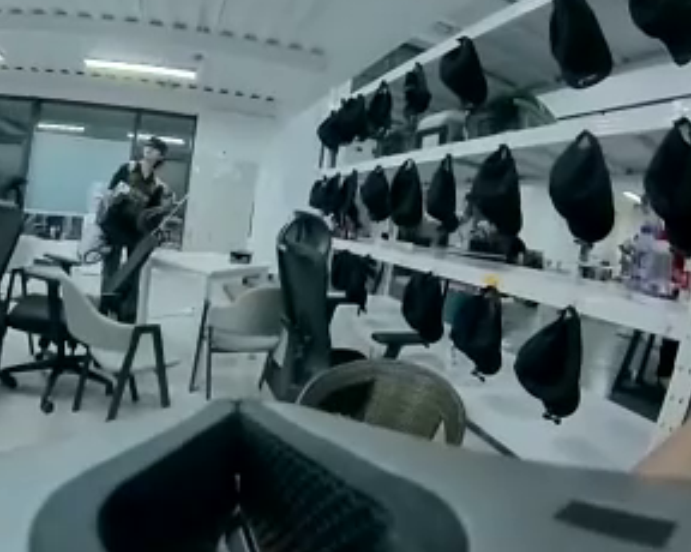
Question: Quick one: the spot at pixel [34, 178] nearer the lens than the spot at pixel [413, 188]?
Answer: No.

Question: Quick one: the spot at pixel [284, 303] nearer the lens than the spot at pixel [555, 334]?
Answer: No.

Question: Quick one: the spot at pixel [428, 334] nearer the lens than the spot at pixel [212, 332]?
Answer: Yes.

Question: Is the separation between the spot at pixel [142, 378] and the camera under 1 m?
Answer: No.

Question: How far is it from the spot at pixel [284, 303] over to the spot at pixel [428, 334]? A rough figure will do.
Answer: Approx. 0.7 m.

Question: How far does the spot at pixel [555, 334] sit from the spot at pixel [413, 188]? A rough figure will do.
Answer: Approx. 0.8 m.

